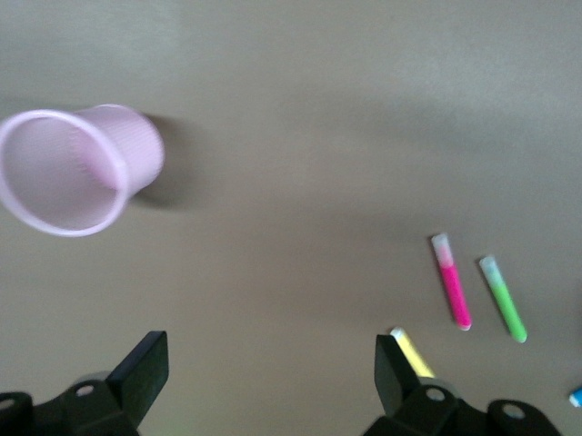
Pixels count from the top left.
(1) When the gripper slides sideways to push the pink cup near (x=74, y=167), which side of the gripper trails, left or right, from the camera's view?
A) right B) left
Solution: A) right
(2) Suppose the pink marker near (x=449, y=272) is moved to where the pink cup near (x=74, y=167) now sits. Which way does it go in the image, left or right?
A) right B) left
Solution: B) left
